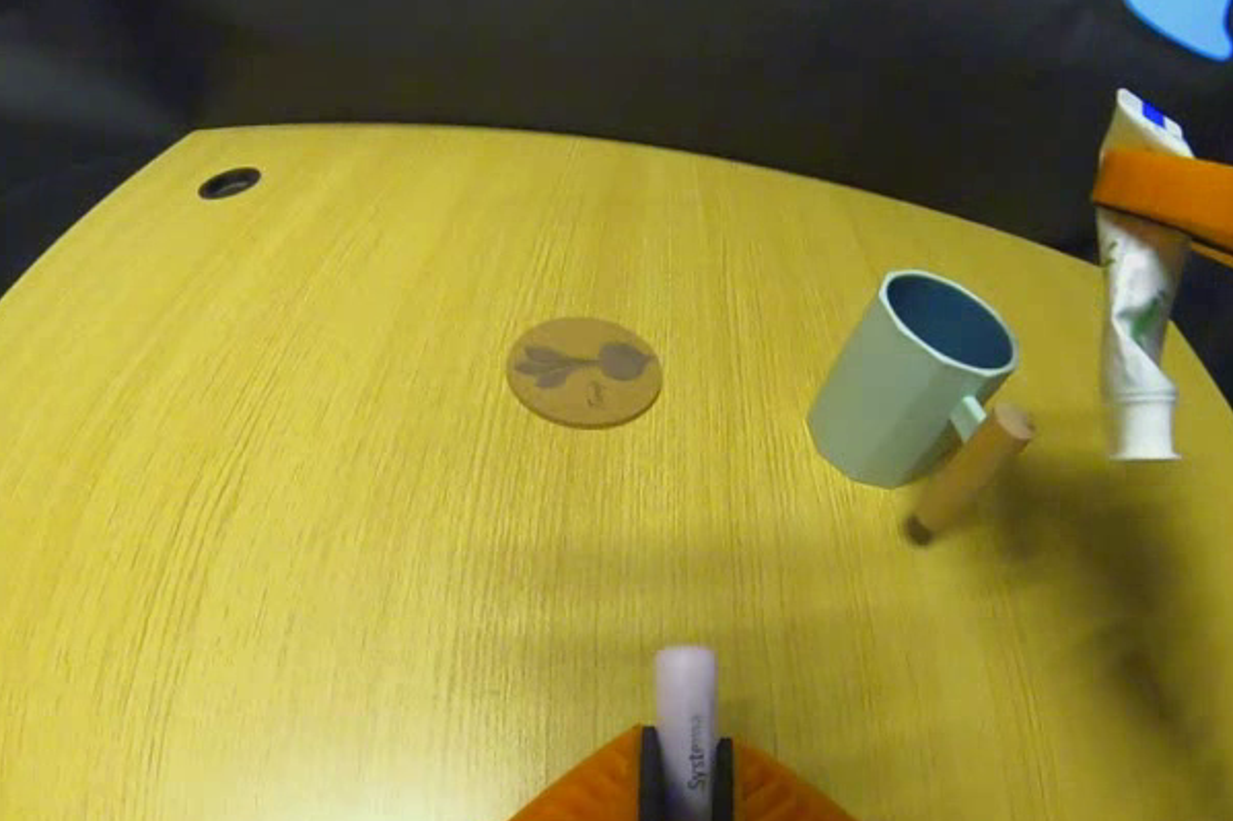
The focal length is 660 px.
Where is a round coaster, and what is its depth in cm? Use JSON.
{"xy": [583, 369], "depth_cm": 34.9}
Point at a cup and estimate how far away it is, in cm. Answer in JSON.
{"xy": [921, 369], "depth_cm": 28.4}
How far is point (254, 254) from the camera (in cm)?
34.7
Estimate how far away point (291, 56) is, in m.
0.370
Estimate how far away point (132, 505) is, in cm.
22.5
